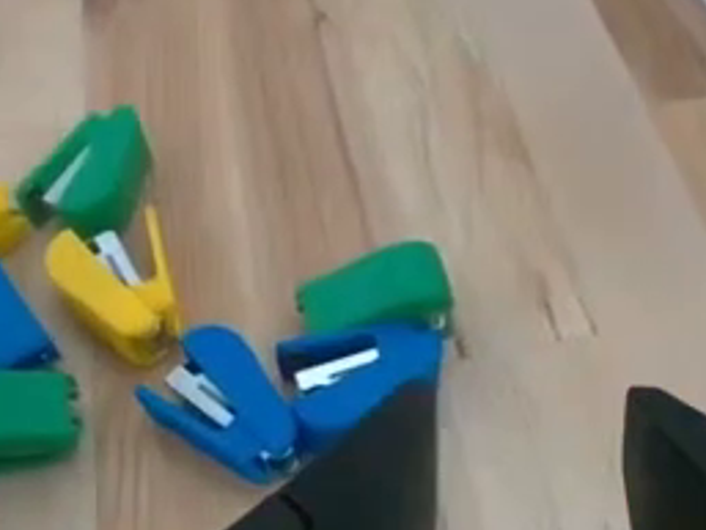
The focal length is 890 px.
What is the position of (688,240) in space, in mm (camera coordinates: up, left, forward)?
(7, -98, 252)

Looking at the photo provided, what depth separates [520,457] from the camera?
21.7 centimetres

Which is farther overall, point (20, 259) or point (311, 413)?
point (20, 259)

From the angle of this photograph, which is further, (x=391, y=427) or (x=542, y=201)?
(x=542, y=201)

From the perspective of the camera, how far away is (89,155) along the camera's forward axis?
25.4 centimetres

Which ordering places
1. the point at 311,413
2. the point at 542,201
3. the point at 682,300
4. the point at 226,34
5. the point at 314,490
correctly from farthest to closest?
1. the point at 226,34
2. the point at 542,201
3. the point at 682,300
4. the point at 311,413
5. the point at 314,490

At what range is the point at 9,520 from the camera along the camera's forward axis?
0.698 ft

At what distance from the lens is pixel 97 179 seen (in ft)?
0.82

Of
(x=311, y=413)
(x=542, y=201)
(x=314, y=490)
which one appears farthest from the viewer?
(x=542, y=201)

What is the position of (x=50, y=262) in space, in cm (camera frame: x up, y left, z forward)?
(0.1, 7.5, 23.4)

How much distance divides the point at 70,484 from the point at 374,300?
0.08 metres

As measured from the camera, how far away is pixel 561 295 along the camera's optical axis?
243 millimetres

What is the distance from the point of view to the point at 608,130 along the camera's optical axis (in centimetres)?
27.7

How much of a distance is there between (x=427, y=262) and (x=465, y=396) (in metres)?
0.04

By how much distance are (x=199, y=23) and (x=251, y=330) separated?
0.12 meters

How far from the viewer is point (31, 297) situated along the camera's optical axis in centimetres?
24.6

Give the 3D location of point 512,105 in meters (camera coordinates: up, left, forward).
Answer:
(0.051, -0.052, 0.283)

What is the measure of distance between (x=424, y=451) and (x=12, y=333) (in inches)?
6.33

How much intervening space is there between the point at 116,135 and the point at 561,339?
136mm

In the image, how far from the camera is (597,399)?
22.5 centimetres

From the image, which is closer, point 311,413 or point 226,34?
point 311,413

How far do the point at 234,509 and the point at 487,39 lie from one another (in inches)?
6.95

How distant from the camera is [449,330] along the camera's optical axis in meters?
0.23
